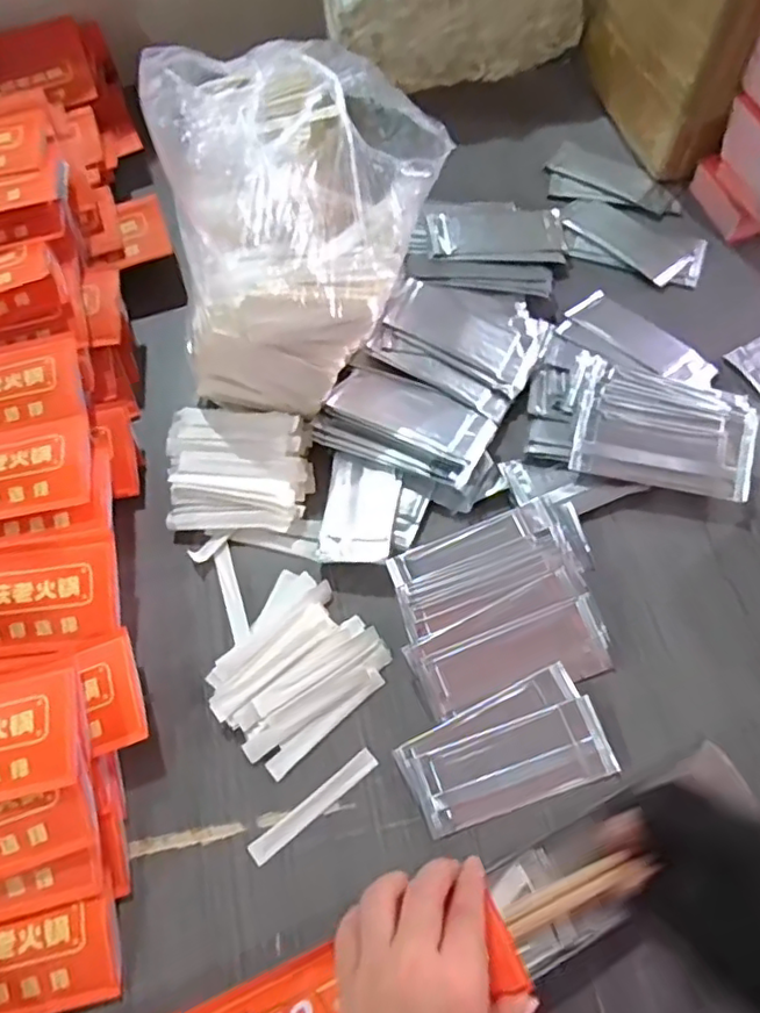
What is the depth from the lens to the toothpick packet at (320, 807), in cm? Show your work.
Edge pixels: (251, 859), (373, 756)
Actual span parallel to the image plane ≈ 10.0 cm
Span in pixels = √((373 - 251)² + (859 - 756)²) = 160 px
Focal length ≈ 660 px
Distance = focal length × actual span / span in pixels = 660 × 10.0 / 160 = 41.2 cm
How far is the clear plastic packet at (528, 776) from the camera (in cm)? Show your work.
Edge pixels: (417, 801), (604, 733)
Actual span parallel to the image plane ≈ 12.4 cm
Span in pixels = √((604 - 417)² + (801 - 733)²) = 199 px
Distance = focal length × actual span / span in pixels = 660 × 12.4 / 199 = 41.1 cm
